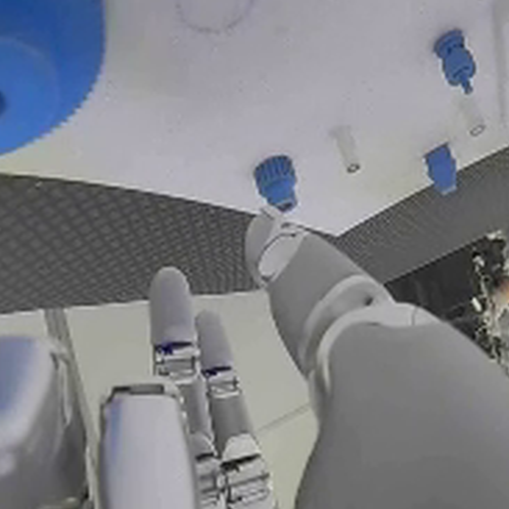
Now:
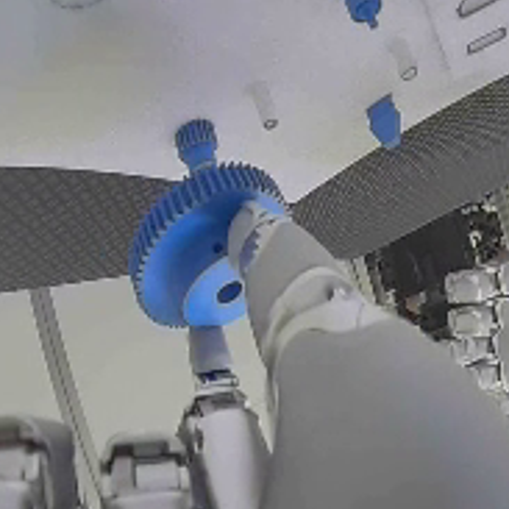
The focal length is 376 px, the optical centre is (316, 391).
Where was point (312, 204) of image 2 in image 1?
[358, 233]
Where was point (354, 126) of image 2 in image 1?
[413, 170]
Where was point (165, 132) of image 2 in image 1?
[245, 164]
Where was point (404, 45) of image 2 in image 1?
[474, 103]
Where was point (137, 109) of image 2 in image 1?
[228, 140]
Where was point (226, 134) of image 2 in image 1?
[306, 173]
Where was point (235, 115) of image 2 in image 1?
[317, 155]
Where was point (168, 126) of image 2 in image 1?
[249, 159]
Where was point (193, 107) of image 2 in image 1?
[279, 143]
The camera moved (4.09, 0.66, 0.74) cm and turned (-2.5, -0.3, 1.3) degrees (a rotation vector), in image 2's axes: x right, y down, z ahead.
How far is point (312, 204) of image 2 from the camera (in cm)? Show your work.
Match in image 1: (358, 233)
Lens distortion: too large to triangulate
Depth by eye ≈ 36.7 cm
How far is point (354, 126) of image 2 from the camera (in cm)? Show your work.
Match in image 1: (413, 170)
Lens distortion: too large to triangulate
Depth by eye ≈ 24.2 cm
